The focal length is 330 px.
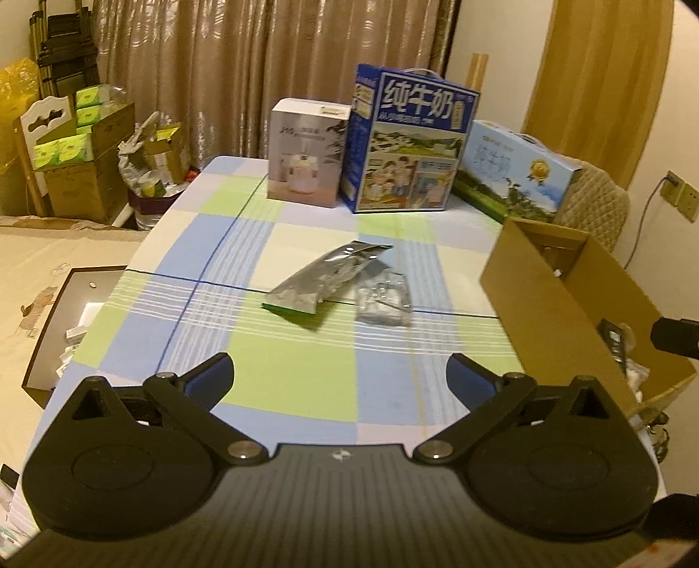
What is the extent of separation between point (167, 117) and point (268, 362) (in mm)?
1636

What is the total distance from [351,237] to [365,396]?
302 millimetres

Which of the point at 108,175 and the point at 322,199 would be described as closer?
the point at 322,199

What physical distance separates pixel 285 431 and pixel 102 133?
114.6 centimetres

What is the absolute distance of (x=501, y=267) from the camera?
454mm

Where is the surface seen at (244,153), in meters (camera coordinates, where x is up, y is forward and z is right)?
(0.645, 1.561, -0.500)

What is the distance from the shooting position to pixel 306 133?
1.749ft

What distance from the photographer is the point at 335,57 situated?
128.7 cm

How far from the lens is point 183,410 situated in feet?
0.235

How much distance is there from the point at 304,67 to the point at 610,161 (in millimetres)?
1338

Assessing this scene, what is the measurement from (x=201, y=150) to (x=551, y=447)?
1.823m

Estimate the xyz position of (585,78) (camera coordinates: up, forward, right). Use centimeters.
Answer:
(53.7, 56.6, 66.0)

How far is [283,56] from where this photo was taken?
1.253m

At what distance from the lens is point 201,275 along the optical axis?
436 mm

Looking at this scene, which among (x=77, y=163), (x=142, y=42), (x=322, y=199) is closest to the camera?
(x=322, y=199)

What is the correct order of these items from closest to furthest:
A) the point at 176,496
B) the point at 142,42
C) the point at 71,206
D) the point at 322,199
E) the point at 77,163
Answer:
the point at 176,496
the point at 322,199
the point at 77,163
the point at 71,206
the point at 142,42

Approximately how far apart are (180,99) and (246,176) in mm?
1148

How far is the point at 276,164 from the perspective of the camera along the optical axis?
0.575m

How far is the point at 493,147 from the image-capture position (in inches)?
25.56

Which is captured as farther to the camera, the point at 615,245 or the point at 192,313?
the point at 615,245

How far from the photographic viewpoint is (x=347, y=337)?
0.394 meters

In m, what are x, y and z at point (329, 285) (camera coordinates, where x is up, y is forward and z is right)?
(-0.011, 0.430, -0.015)

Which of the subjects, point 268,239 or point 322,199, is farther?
point 322,199
